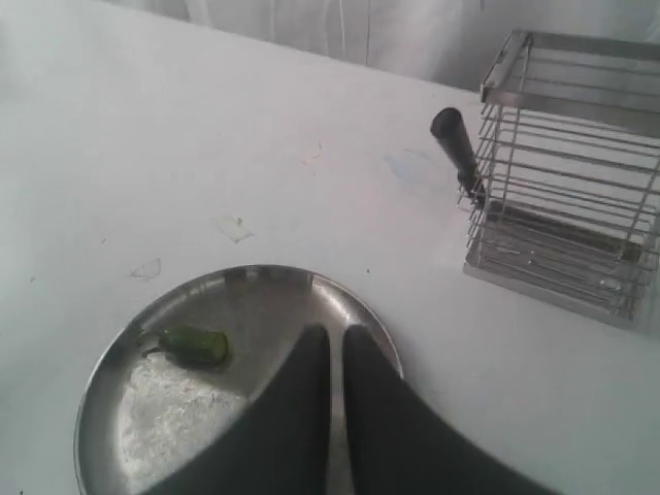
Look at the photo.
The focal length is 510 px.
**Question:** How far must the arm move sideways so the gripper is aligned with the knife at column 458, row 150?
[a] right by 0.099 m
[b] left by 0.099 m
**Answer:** a

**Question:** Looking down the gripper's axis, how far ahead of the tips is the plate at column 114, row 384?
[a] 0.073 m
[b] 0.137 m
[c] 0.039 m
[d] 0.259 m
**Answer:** d

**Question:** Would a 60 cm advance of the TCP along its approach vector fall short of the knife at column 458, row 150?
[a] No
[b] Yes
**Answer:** a

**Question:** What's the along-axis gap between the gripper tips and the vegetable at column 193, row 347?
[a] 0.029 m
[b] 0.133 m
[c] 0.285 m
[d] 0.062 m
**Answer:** c

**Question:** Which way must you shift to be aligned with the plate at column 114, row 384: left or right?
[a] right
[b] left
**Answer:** b

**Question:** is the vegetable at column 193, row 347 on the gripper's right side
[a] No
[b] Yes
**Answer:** a

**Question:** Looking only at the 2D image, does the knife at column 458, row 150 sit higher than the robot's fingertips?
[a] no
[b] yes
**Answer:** b

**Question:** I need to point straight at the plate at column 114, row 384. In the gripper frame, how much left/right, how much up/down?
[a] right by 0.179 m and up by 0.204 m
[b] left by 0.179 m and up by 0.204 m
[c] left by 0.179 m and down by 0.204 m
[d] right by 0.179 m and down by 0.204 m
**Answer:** c

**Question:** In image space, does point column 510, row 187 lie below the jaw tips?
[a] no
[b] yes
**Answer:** a

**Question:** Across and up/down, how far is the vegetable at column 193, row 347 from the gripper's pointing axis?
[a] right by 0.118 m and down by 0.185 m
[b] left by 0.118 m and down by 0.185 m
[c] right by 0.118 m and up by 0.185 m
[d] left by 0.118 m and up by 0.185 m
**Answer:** b

